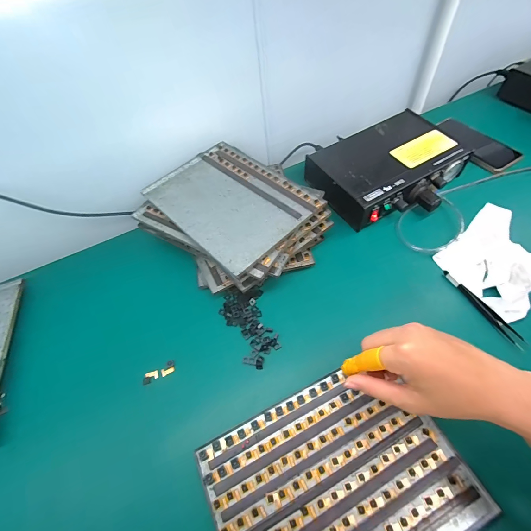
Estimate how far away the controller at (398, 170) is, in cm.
52.5
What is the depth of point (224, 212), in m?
0.472
